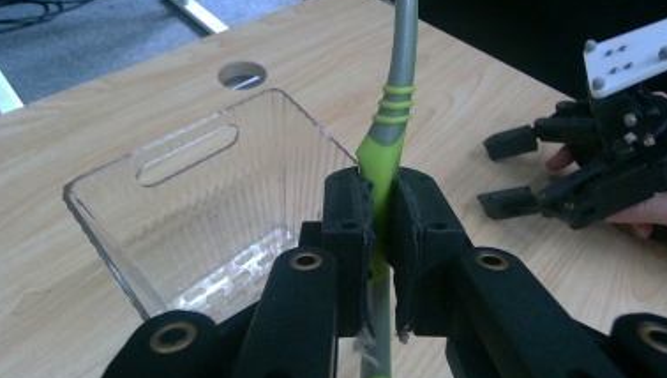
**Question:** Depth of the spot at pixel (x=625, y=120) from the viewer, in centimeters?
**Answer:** roughly 21.5 centimeters

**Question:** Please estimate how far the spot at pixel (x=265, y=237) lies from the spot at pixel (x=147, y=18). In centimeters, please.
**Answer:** roughly 164.4 centimeters

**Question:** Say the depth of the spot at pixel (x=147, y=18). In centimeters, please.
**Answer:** roughly 157.1 centimeters

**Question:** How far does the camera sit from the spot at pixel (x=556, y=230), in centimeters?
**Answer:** roughly 30.4 centimeters

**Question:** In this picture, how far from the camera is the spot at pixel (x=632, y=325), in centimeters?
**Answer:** roughly 5.7 centimeters

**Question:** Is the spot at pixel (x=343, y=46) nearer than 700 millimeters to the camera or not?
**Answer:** yes

